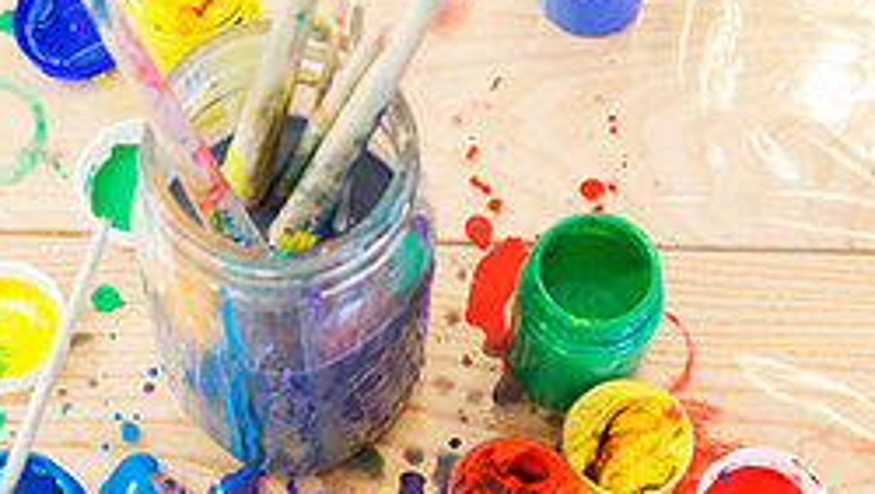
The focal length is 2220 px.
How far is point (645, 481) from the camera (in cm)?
66.1
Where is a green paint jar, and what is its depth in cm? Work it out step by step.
Location: (582, 306)
Edge pixels: (540, 404), (624, 222)
Size in the image = sqrt((624 - 540)**2 + (404 - 222)**2) = 200 px
Actual size ~ 6.0 cm
Distance from the camera = focal length * actual size / size in the image = 2220 * 6.0 / 200 = 66.6 cm
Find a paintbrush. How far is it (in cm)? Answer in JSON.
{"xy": [285, 50], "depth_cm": 55.6}
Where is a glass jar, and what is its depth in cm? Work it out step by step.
Location: (285, 306)
Edge pixels: (218, 36), (330, 464)
Size in the image = sqrt((330 - 218)**2 + (464 - 36)**2) = 442 px
Actual size ~ 12.2 cm
Distance from the camera = focal length * actual size / size in the image = 2220 * 12.2 / 442 = 61.3 cm
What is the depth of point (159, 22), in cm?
68.6
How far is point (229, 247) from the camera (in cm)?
58.1
